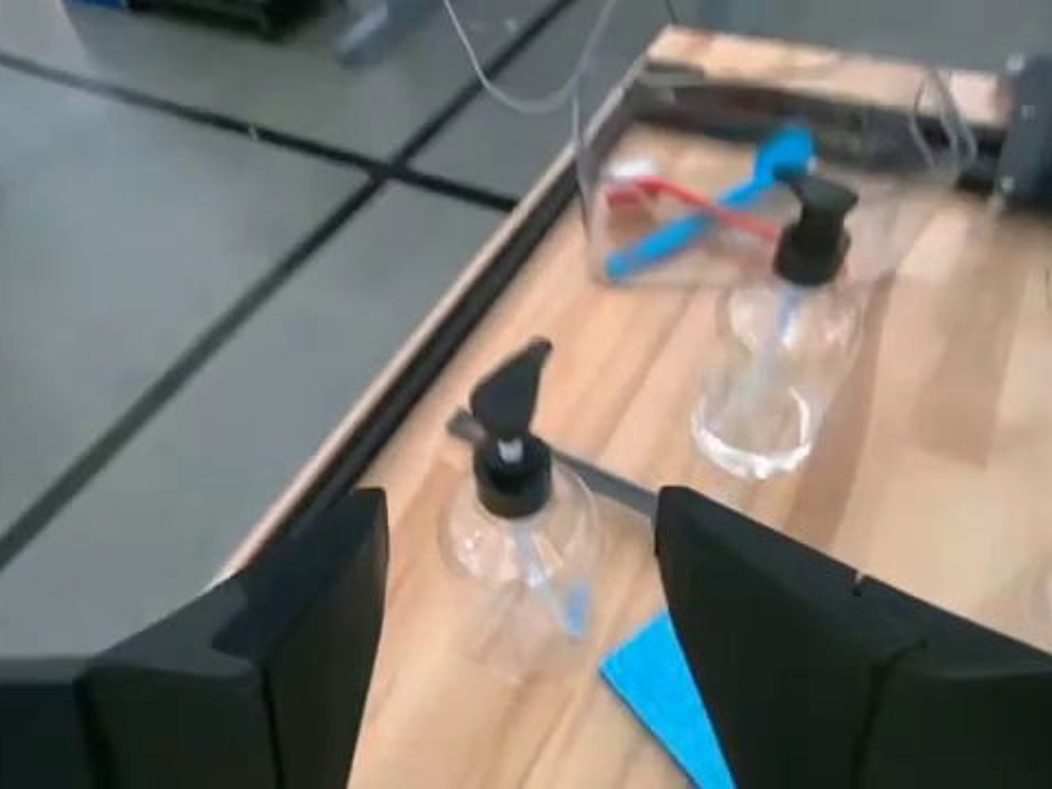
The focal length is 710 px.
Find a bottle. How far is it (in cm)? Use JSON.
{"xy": [792, 316], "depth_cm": 34.9}
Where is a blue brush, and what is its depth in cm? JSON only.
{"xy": [673, 233], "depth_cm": 57.0}
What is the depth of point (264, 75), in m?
2.543
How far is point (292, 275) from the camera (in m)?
1.891
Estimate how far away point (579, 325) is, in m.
0.534
